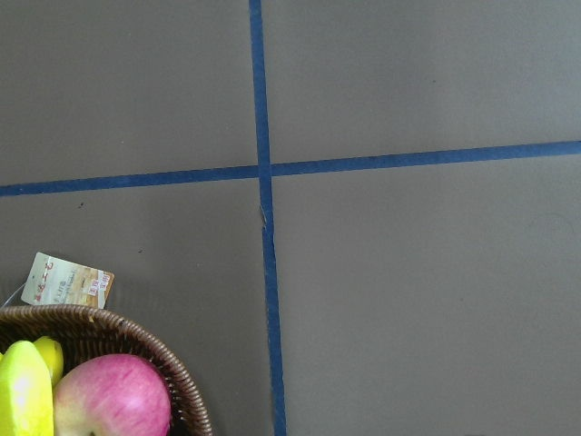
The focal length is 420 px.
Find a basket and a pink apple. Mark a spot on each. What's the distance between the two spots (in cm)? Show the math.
Basket: at (89, 331), depth ≈ 33.5 cm
Pink apple: at (113, 395), depth ≈ 27.3 cm
Difference in the image plane ≈ 5.2 cm
Depth difference = 33.5 - 27.3 = 6.2 cm
Distance = √(difference in the image plane² + depth difference²) = √(5.2² + 6.2²) = 8.1 cm
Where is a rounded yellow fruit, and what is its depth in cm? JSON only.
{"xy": [49, 349], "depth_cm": 31.7}
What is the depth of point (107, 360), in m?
0.295
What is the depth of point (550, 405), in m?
0.325
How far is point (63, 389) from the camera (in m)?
0.275
